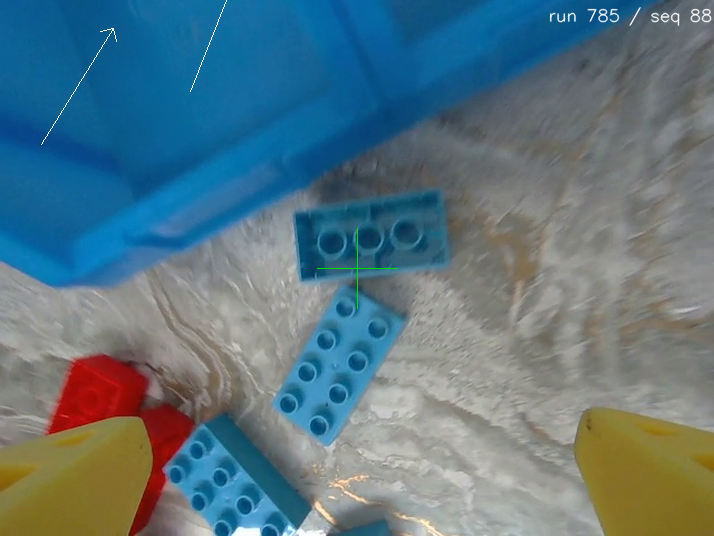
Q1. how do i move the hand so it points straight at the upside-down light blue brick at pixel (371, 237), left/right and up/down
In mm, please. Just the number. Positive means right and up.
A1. 5, 4

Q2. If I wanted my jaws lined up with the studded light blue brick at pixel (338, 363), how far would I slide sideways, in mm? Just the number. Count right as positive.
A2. -9

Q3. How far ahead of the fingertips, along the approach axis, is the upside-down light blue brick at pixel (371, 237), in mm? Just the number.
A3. 106

